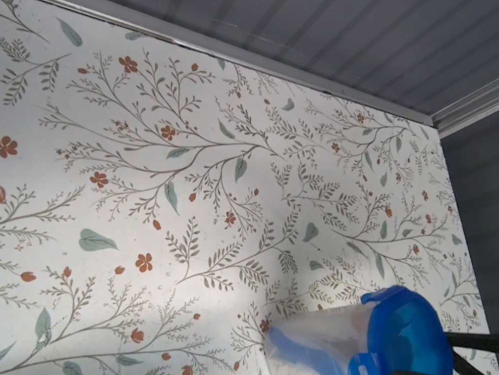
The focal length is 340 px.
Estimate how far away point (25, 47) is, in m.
0.299
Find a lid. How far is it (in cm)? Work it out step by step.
Position in the image: (406, 335)
Edge pixels: (348, 372), (438, 317)
Size in pixels = sqrt((438 - 348)^2 + (372 - 317)^2) = 105 px
True size: about 7.4 cm
Distance from the camera = focal length * true size / size in pixels = 340 * 7.4 / 105 = 24.0 cm
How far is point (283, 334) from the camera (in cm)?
32.9
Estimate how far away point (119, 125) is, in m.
0.328
